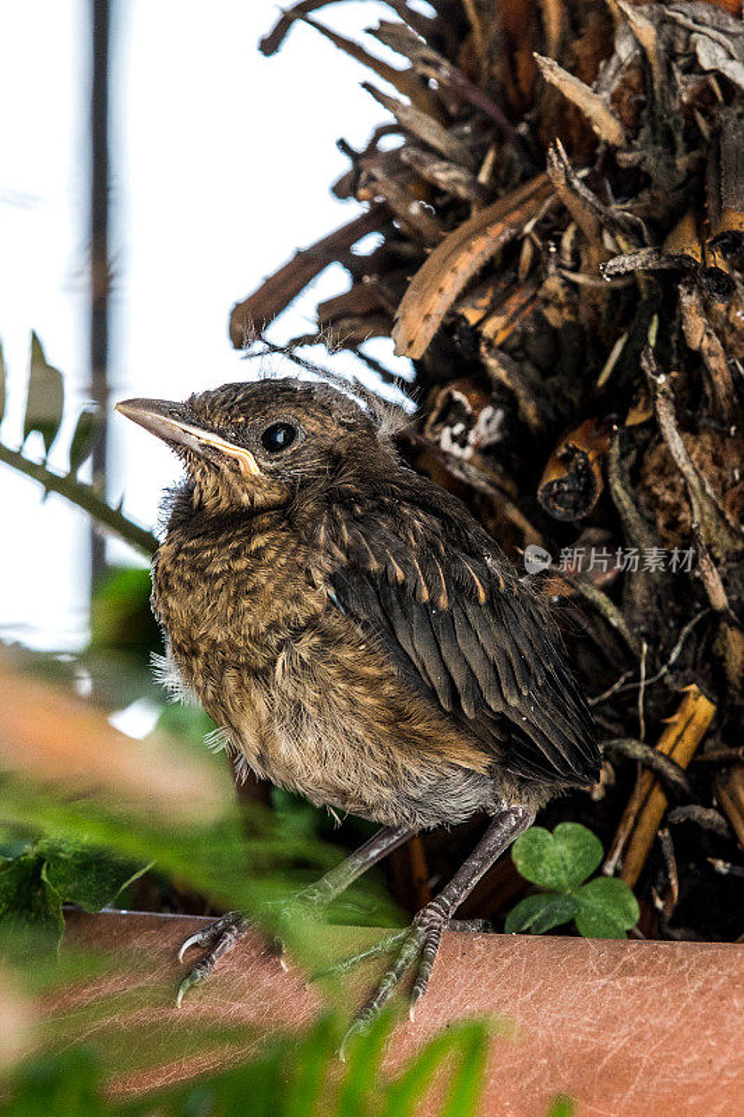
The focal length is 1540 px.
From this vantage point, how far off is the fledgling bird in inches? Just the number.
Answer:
9.6
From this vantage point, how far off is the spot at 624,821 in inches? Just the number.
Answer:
11.1
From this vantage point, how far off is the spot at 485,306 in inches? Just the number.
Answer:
11.4
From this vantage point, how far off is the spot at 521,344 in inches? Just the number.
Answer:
11.5
